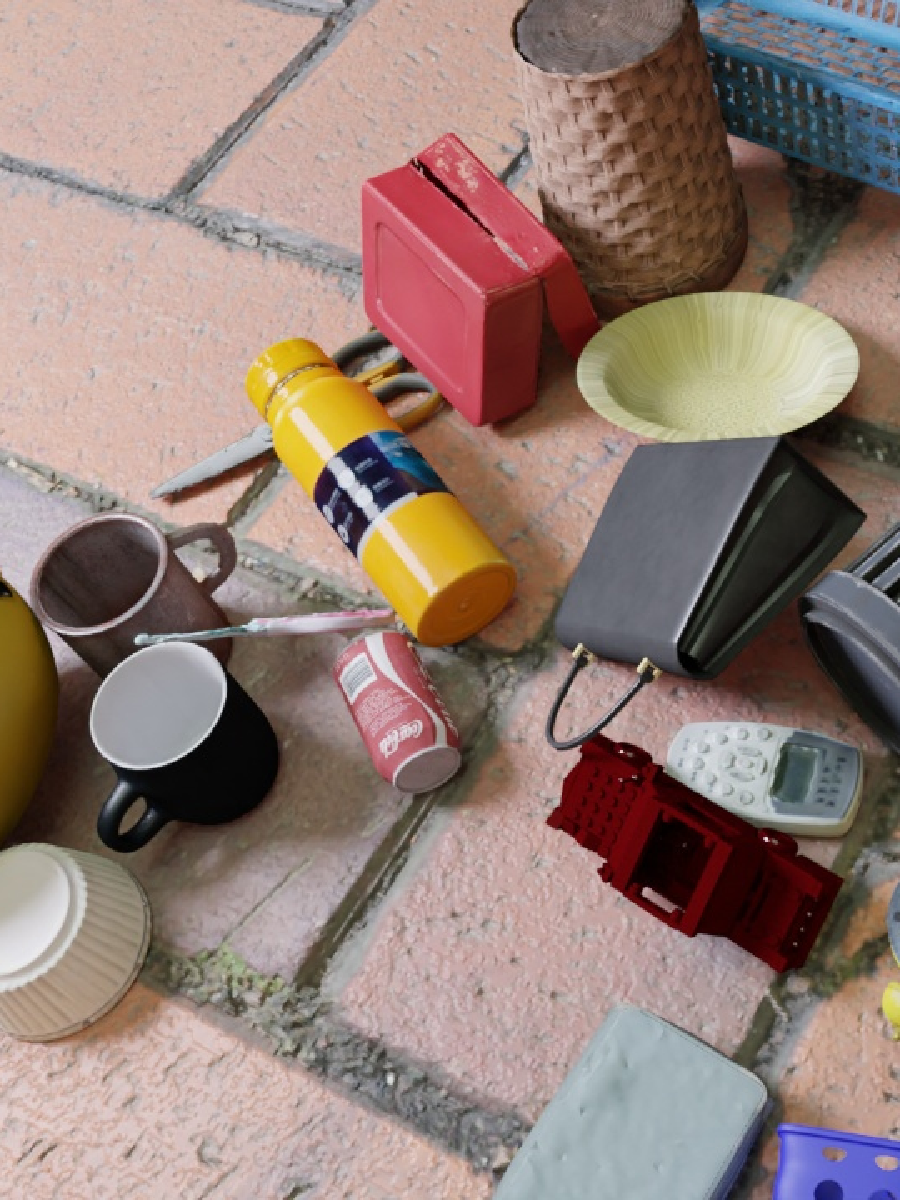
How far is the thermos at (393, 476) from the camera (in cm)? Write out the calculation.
Edge pixels: (264, 352), (486, 626)
Actual size across the view ≈ 23.2 cm
Size in pixels = √((486 − 264)² + (626 − 352)²) = 353 px
Focal length ≈ 1530 px
Depth = focal length × actual size / size in pixels = 1530 × 23.2 / 353 = 100.6 cm
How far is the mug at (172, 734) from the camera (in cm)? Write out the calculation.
Edge pixels: (141, 648), (141, 847)
Actual size across the view ≈ 12.0 cm
Size in pixels = 847 − 648 = 199 px
Depth = focal length × actual size / size in pixels = 1530 × 12.0 / 199 = 92.3 cm
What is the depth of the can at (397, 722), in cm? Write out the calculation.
Edge pixels: (360, 636), (436, 788)
Actual size across the view ≈ 10.4 cm
Size in pixels = √((436 − 360)² + (788 − 636)²) = 170 px
Depth = focal length × actual size / size in pixels = 1530 × 10.4 / 170 = 93.6 cm
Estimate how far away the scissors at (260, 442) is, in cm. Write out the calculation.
Edge pixels: (161, 500), (381, 333)
Actual size across the view ≈ 19.9 cm
Size in pixels = √((381 − 161)² + (500 − 333)²) = 276 px
Depth = focal length × actual size / size in pixels = 1530 × 19.9 / 276 = 110.3 cm
